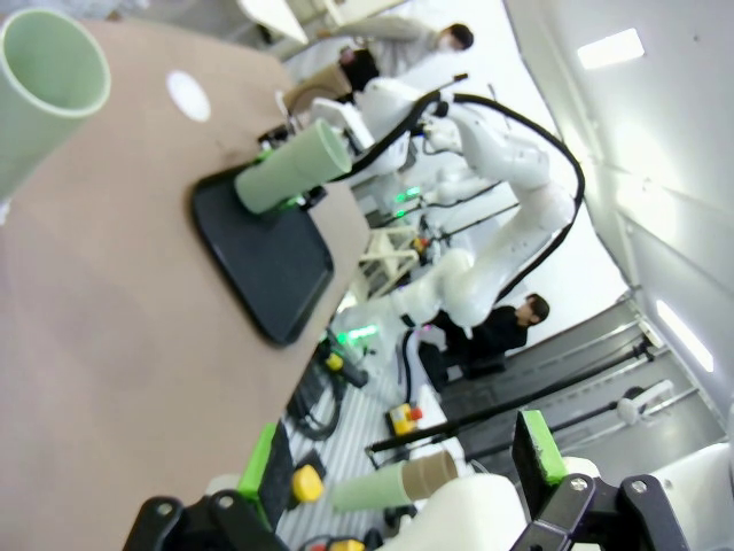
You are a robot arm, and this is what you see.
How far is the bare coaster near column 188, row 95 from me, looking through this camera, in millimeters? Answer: 570 mm.
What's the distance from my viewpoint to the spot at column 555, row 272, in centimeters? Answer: 403.0 cm.
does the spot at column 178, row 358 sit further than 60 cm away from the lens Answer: No.
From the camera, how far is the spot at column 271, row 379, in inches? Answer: 20.8 in.
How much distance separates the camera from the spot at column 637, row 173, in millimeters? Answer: 3070 mm.
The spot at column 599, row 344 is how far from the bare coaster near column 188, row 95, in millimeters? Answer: 4141 mm.
